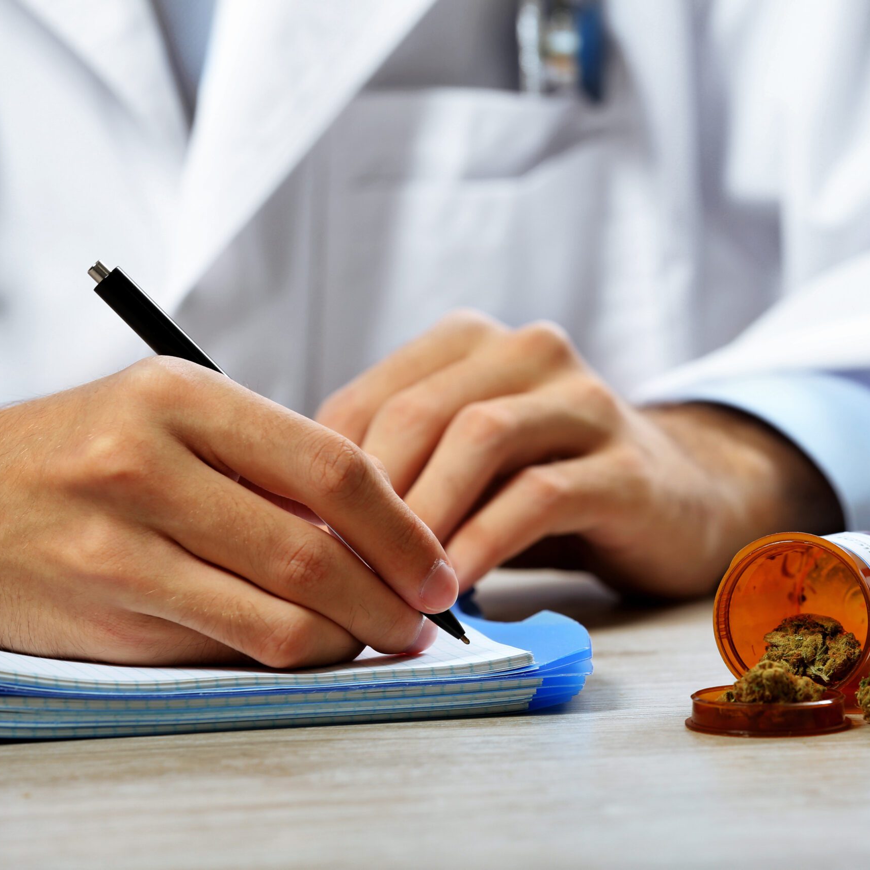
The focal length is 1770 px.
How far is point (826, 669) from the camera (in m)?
0.441
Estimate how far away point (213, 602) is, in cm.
43.1
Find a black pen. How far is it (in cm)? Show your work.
Position in the image: (190, 351)
Opposite edges: (96, 265), (464, 640)
Span in pixels = sqrt((464 - 96)**2 + (640 - 265)**2) = 525 px
True span ~ 13.6 cm
Distance from the camera = focal length * true span / span in pixels = 1770 * 13.6 / 525 = 45.9 cm
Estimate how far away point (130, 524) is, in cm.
43.5
